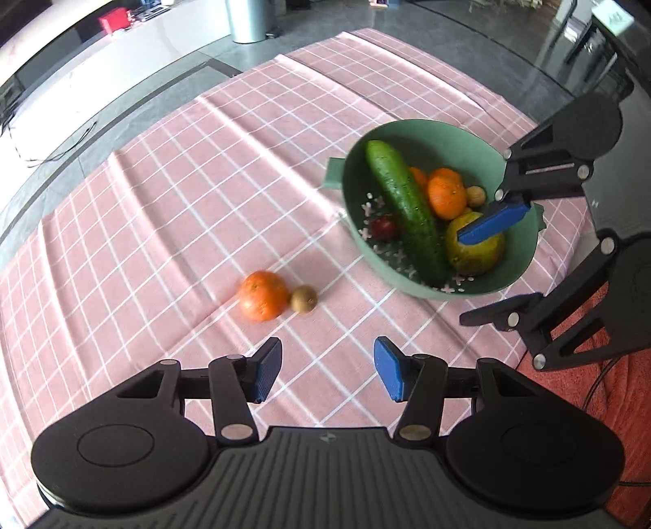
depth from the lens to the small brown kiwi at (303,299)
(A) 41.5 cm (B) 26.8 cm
B
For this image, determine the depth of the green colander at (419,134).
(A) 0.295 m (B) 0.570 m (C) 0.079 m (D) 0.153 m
A
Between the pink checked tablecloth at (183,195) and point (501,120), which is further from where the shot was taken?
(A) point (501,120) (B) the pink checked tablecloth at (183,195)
A
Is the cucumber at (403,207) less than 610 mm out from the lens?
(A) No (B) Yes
B
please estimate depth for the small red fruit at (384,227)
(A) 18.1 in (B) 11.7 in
B
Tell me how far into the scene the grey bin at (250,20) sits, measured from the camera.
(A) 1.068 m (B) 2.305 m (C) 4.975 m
A
